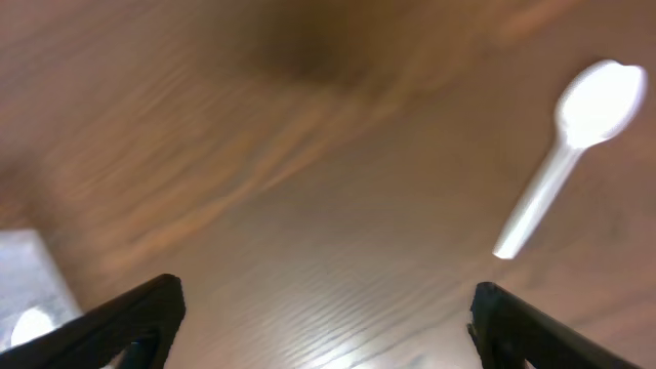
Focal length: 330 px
To keep the white handle in the shot while discarding one half, left or right, which half goes?
left

Where should a text box go to avoid covering the white handle, right or left?
left

